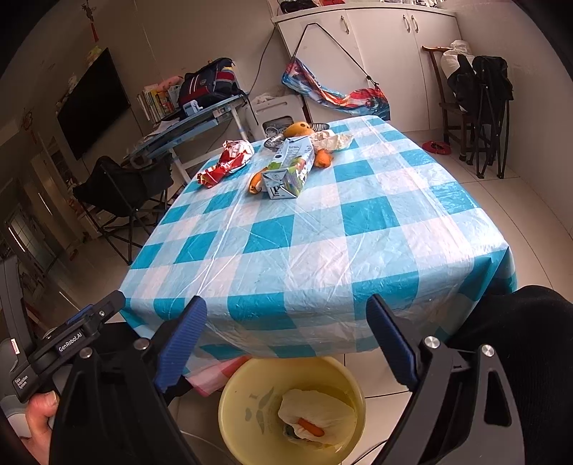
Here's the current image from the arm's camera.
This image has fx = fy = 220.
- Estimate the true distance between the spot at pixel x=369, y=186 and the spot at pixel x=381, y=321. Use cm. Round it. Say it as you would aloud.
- Twenty centimetres.
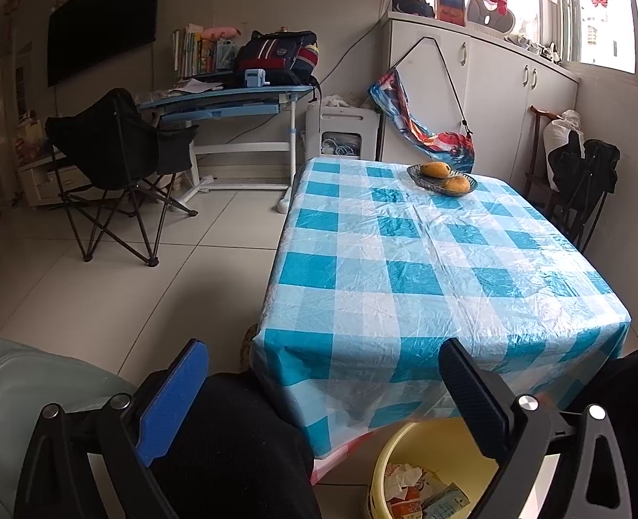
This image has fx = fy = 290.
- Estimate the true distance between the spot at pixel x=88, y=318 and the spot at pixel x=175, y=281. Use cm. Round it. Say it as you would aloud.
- Thirty-seven centimetres.
